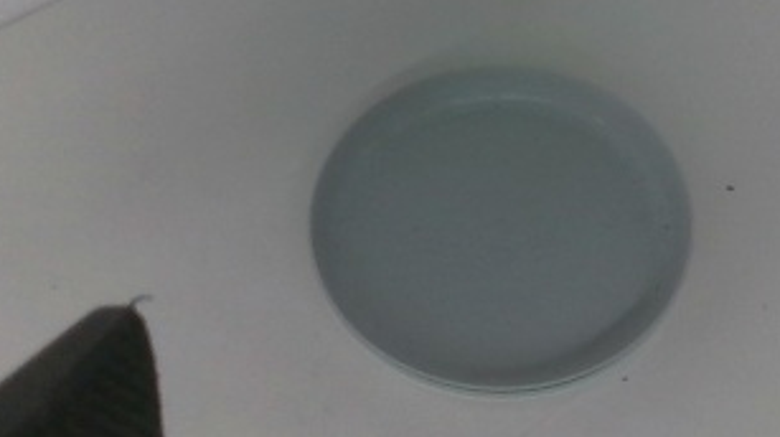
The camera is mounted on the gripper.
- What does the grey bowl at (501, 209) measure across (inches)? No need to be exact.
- approximately 7 inches
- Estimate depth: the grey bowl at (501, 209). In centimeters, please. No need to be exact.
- approximately 60 centimeters
